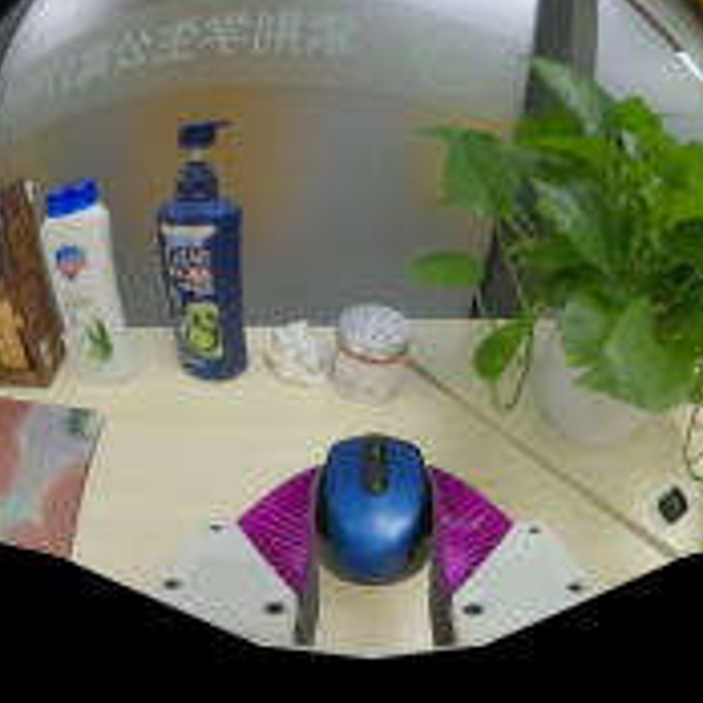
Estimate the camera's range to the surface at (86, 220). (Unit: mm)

213

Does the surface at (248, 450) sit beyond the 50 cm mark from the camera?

nope

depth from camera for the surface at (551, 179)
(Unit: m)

0.181

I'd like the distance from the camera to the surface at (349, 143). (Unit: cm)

39.4

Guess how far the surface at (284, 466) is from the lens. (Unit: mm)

271

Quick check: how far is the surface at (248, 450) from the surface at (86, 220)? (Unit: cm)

24.0

